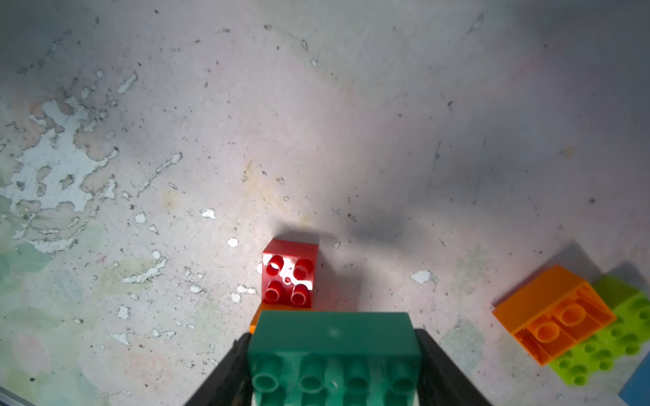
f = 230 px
- Is 'go left' good advice for getting the gripper to the orange brick near 556,312, judging by the camera view?
= no
- If the photo were rotated 90 degrees clockwise, which would be further left: the dark green lego brick near 323,358 or the red plastic brick near 287,257?
= the dark green lego brick
- If they were matching objects, which would take up more pixels in this wrist-camera shot, the red plastic brick near 287,257 or the dark green lego brick near 323,358?
= the dark green lego brick
- Cutting a strip off one side of this photo to lose the orange brick near 556,312 but keep the dark green lego brick near 323,358, which side should I cut, right or left?
= right
- Reading the picture downward from its upper edge, which comes last, the dark green lego brick near 323,358 or the red plastic brick near 287,257?
= the dark green lego brick
